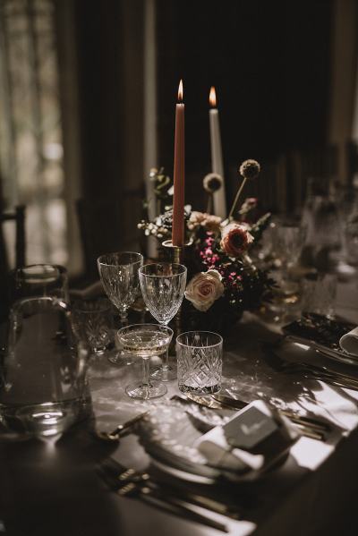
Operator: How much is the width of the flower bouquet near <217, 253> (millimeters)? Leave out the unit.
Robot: 261
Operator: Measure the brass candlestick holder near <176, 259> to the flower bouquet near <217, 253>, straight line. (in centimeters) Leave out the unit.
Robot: 12.1
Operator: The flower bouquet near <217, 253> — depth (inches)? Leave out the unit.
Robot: 63.9
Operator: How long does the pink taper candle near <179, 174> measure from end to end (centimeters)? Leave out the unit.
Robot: 25.8
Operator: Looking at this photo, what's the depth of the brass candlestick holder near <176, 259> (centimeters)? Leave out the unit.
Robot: 152.6
